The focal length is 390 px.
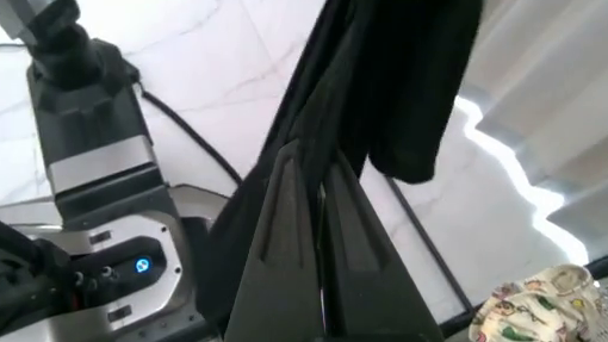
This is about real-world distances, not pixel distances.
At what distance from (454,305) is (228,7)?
4.387 feet

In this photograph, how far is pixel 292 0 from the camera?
5.322ft

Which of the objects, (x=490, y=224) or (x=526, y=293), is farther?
(x=490, y=224)

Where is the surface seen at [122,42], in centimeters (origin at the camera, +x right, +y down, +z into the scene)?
(-65.1, -46.2, 131.3)

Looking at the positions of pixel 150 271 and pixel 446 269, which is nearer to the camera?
pixel 150 271

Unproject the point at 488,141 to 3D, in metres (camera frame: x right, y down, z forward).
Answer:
(0.588, -0.098, 1.278)

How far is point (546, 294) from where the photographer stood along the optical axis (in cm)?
63.0

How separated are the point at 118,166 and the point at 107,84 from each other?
0.142 meters

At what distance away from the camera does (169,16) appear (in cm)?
141.6

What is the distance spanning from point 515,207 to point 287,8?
113.2cm

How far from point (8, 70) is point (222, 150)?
706mm

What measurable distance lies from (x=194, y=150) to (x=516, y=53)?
983 millimetres

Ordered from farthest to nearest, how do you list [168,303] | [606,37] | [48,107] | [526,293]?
[606,37] → [526,293] → [48,107] → [168,303]

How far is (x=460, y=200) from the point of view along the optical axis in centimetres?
131.4

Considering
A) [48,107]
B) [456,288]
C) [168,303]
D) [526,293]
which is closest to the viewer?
[168,303]

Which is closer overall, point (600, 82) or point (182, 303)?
point (182, 303)

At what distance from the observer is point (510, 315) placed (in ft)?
2.160

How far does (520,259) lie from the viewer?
1.238m

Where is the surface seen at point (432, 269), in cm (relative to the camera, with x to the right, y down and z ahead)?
(37.3, 28.9, 116.8)

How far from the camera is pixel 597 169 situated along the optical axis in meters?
1.015

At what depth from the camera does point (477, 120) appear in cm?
129.2

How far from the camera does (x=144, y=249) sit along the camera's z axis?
19.38 inches

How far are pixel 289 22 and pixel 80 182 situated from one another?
1242 mm
